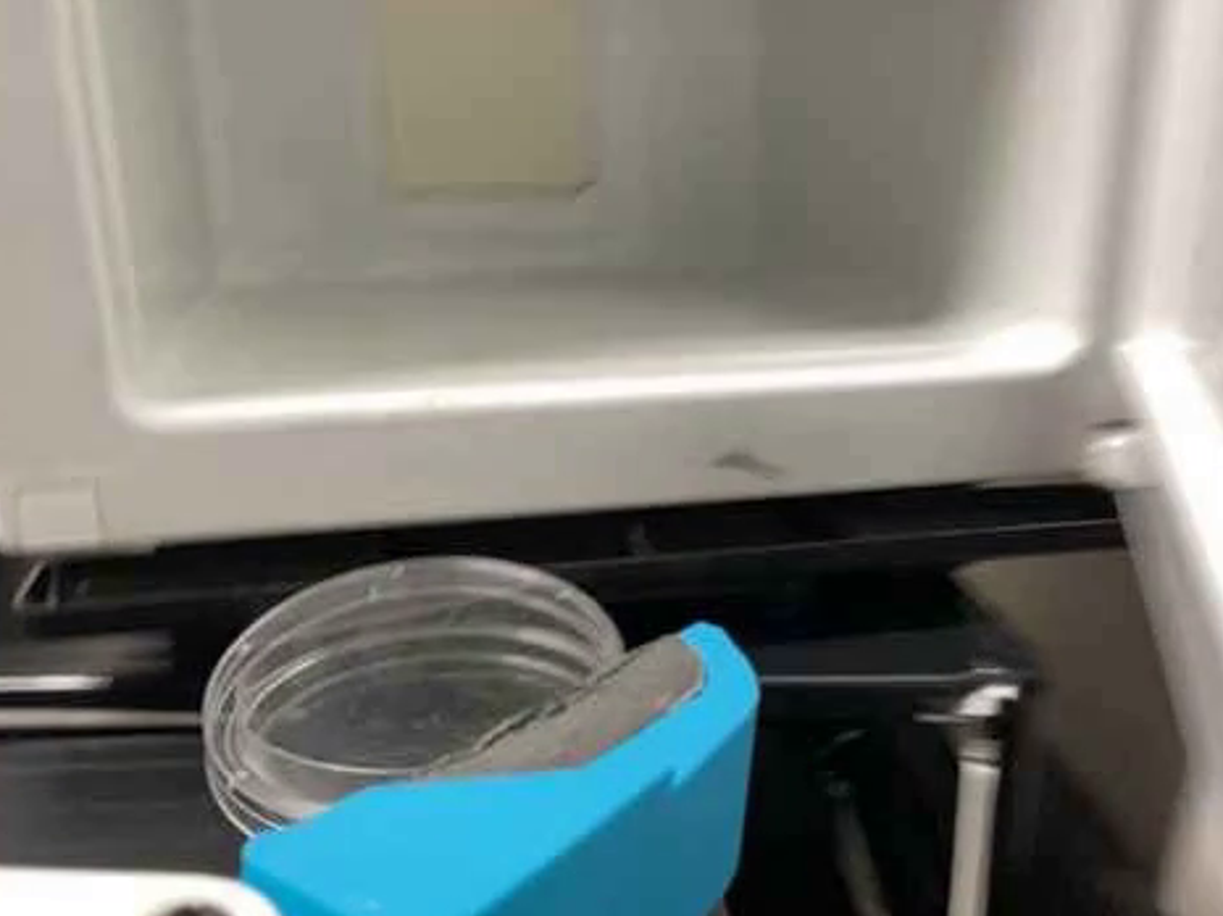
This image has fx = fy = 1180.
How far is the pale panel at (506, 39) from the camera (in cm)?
54.7
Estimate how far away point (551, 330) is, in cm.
45.0
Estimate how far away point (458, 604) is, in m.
0.292
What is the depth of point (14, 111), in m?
0.272
